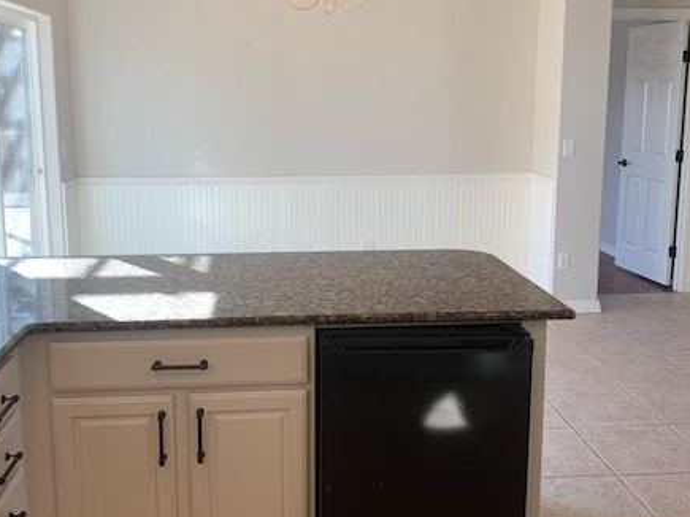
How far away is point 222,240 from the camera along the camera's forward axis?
18.1ft

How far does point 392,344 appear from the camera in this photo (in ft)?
6.52

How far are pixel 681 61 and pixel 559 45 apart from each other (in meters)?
1.23

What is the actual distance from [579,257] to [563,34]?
149 cm

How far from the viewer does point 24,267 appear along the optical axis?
8.38 feet

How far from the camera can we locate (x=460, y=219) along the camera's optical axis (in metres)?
5.65

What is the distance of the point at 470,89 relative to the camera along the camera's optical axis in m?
5.49

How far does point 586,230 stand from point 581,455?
2.29 m

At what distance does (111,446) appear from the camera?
2.05 meters

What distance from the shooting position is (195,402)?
80.5 inches

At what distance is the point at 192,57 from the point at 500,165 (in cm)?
236

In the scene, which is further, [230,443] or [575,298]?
[575,298]

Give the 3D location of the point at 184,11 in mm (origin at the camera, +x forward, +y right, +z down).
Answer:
(5189, -1114, -1714)

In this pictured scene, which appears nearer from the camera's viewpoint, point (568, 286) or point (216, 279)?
point (216, 279)

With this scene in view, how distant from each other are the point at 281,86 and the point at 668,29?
9.66 ft

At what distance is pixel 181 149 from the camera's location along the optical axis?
5.39m

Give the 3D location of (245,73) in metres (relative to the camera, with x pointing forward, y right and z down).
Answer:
(5.32, -0.71, -1.31)

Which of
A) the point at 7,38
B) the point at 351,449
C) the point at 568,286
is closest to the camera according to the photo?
the point at 351,449

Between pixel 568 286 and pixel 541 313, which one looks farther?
pixel 568 286

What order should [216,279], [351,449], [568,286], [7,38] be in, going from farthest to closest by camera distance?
[568,286]
[7,38]
[216,279]
[351,449]

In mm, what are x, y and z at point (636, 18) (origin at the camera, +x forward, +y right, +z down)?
(5385, 2065, -1703)

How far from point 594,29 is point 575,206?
3.80 ft

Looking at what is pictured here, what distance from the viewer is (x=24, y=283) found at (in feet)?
7.68
